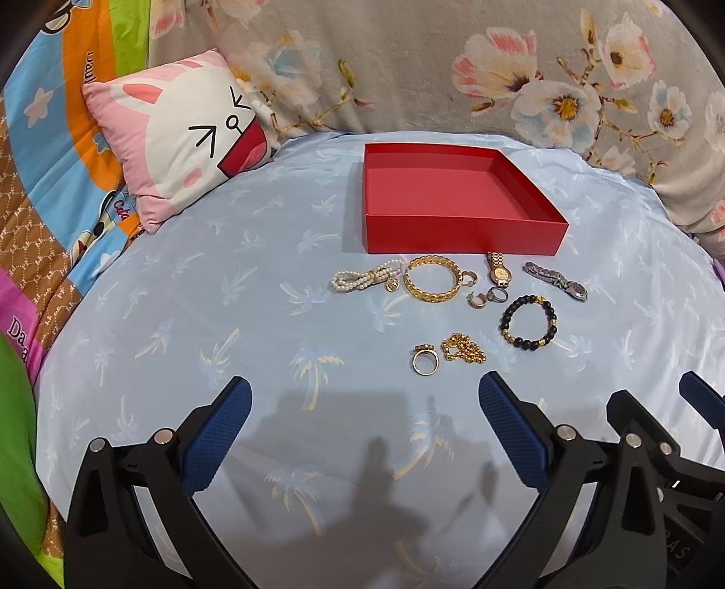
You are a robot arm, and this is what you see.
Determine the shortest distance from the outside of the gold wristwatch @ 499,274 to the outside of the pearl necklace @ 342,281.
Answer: 9 cm
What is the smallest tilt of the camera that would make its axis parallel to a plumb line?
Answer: 42 degrees
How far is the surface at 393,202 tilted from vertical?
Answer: 89 degrees
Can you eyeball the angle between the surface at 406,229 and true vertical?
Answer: 0 degrees
